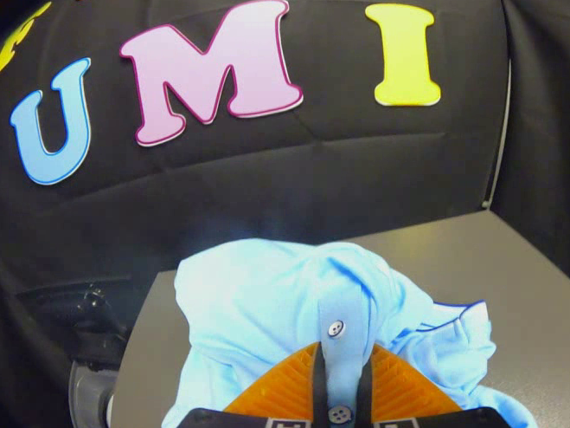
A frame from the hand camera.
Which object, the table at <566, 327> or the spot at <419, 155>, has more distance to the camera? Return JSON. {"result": "spot at <419, 155>"}
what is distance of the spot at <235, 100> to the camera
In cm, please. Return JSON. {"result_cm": 51.5}
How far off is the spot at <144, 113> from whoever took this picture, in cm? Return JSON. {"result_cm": 50.5}
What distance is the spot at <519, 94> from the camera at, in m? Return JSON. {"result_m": 0.472}
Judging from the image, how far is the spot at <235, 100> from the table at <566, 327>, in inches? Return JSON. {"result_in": 24.4}
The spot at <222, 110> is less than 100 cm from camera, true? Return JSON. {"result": true}
